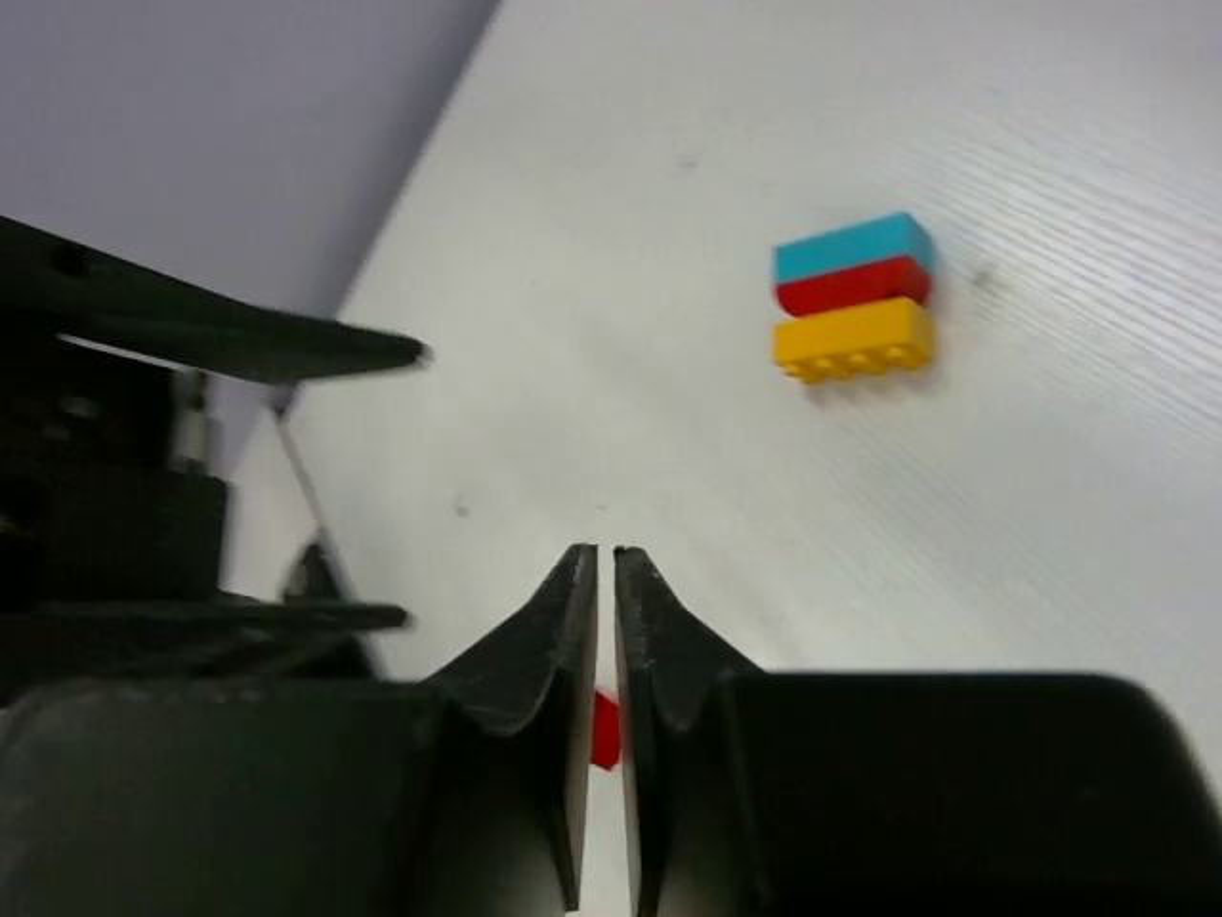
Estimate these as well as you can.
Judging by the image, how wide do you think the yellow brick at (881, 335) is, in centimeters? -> about 2.7 cm
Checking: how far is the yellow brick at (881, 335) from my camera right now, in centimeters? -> about 31.0 cm
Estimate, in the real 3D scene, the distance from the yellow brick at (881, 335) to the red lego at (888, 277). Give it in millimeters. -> about 25 mm
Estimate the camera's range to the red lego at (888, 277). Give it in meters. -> about 0.312 m
